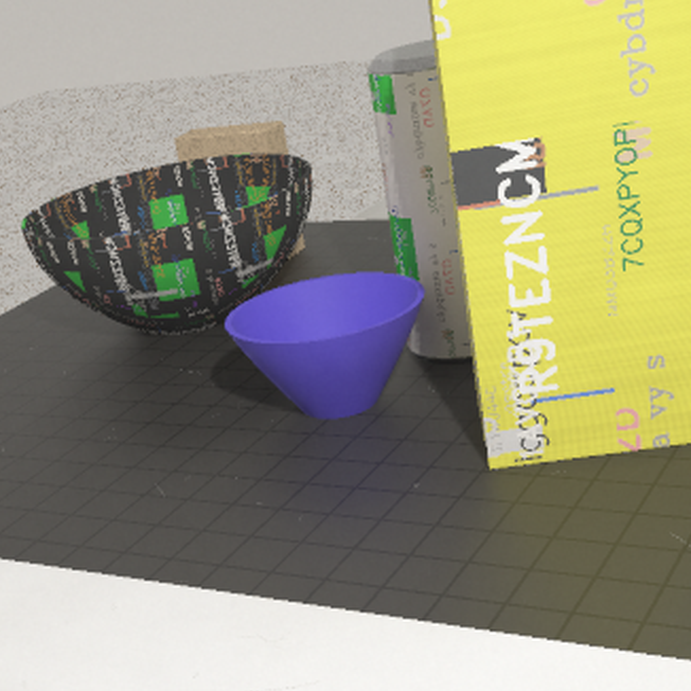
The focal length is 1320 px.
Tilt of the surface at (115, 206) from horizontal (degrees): 73°
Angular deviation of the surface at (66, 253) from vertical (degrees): 8°
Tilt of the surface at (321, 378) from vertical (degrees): 31°
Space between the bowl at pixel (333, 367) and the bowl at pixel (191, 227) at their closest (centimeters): 6.0 centimetres
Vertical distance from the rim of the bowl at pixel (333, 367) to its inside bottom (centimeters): 4.0 centimetres
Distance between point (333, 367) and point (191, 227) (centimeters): 13.9 centimetres
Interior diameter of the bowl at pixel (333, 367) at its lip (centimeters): 8.0 centimetres
